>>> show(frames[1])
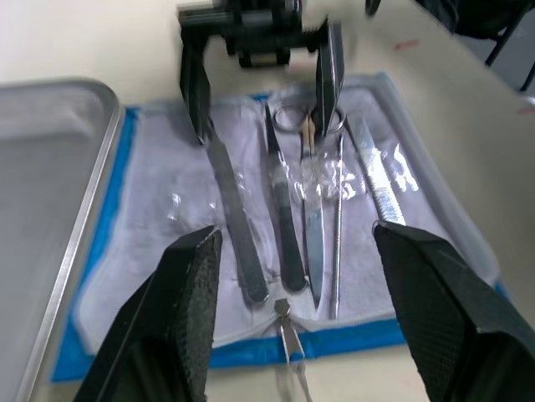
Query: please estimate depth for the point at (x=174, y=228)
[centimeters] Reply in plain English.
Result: It's about 15.7 cm away.
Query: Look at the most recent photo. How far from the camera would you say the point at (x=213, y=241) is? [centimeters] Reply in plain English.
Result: 8.7 cm or so.
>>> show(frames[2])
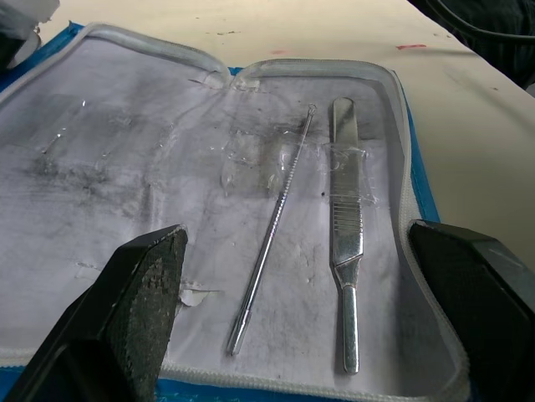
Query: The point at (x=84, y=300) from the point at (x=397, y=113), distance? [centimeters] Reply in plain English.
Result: About 13.9 cm apart.
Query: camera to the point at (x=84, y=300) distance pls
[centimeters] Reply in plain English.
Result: Somewhere near 6.0 cm.
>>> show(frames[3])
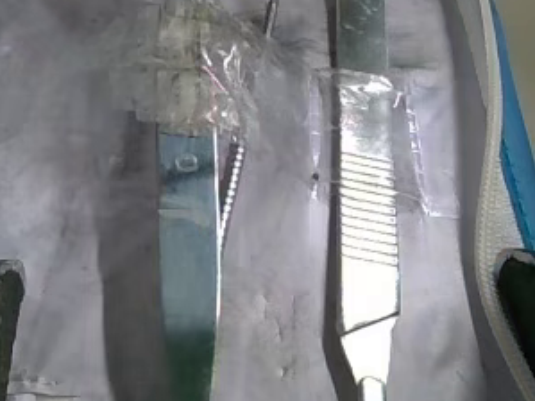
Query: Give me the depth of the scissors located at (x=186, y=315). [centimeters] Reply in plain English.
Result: It's roughly 9.9 cm from the lens.
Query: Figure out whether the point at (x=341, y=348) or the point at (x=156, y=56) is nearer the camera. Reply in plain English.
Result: It's the point at (x=341, y=348).
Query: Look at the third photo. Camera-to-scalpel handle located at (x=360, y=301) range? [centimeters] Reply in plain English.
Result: Roughly 10.3 cm.
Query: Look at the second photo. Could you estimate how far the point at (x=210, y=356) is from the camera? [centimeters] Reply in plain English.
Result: Somewhere near 7.9 cm.
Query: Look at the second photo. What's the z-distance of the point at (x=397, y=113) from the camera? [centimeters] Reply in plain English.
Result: Close to 14.7 cm.
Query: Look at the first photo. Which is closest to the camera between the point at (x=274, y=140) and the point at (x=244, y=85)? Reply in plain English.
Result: The point at (x=274, y=140) is in front.
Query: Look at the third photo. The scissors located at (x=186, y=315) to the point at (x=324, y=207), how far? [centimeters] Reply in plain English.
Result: They're about 3.0 cm apart.
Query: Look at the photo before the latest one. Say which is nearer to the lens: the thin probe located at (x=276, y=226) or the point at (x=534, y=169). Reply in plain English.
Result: The closer one is the thin probe located at (x=276, y=226).
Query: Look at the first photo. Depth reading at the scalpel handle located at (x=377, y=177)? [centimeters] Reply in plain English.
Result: 17.5 cm or so.
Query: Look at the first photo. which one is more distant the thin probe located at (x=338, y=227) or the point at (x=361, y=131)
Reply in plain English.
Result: The point at (x=361, y=131) is further.
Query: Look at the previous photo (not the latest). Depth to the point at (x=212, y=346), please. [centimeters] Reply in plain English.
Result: The point at (x=212, y=346) sits about 8.0 cm away.
